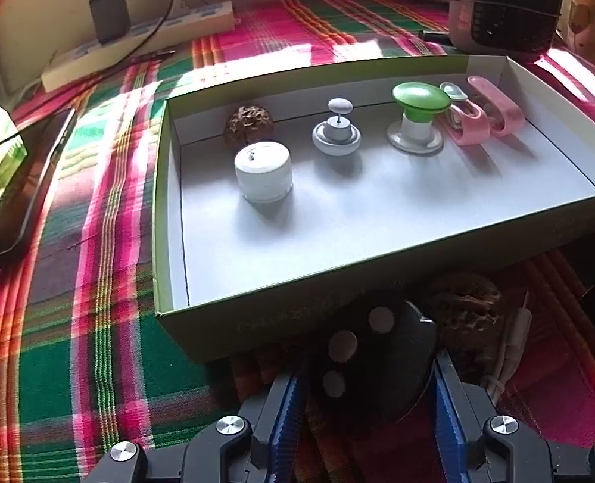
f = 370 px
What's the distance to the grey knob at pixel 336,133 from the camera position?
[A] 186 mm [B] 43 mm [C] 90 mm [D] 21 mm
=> A
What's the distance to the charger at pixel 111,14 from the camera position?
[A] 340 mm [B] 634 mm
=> A
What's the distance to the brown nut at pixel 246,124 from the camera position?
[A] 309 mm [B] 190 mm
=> B
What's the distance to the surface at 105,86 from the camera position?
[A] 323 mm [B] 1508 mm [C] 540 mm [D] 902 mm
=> A
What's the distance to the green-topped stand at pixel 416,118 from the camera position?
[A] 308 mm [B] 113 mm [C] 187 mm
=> C
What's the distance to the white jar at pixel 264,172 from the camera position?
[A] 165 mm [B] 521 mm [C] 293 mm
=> A
